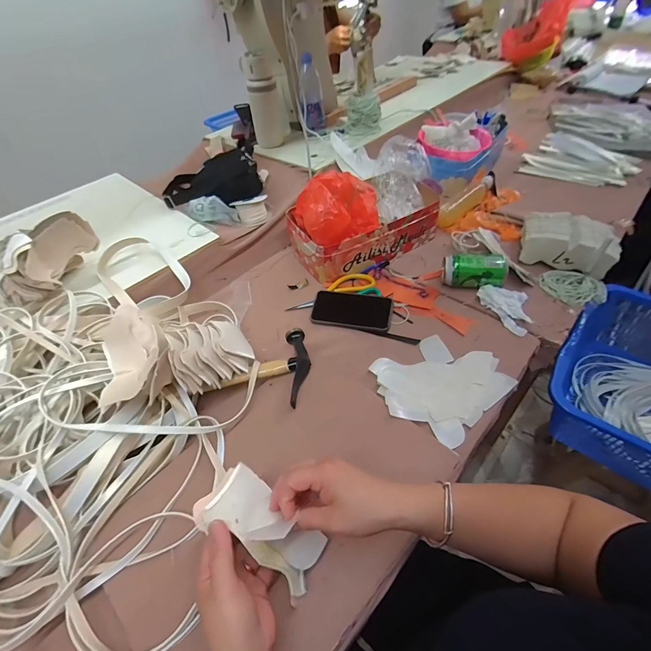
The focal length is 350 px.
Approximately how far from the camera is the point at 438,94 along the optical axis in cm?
125.3

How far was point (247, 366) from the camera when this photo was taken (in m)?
0.566

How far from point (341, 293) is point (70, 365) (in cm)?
47.6

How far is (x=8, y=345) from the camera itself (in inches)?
21.26

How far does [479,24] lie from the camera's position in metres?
1.698

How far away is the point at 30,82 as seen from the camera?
1.398 meters

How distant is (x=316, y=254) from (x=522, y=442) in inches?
37.29

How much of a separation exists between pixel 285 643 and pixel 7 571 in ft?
1.091

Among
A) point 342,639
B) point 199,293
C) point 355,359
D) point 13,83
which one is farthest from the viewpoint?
point 13,83

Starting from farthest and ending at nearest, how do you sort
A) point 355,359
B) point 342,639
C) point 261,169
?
point 261,169 → point 355,359 → point 342,639

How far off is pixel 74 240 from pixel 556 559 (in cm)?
83.3

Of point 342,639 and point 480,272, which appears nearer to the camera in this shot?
point 342,639

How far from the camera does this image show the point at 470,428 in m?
0.513

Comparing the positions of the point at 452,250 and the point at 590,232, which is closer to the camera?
the point at 590,232

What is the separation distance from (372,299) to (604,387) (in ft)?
1.792

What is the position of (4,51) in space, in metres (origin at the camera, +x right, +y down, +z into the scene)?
(-1.204, -1.029, 1.314)

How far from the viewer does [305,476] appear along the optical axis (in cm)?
33.6

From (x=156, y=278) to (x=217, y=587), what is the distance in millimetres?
560

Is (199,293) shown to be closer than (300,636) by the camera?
No

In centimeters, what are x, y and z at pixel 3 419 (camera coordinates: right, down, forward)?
(-46.7, 13.7, 50.8)

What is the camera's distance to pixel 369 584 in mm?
383

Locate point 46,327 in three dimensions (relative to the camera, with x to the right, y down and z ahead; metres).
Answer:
(-0.479, 0.004, 0.600)

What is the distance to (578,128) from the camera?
3.336 feet
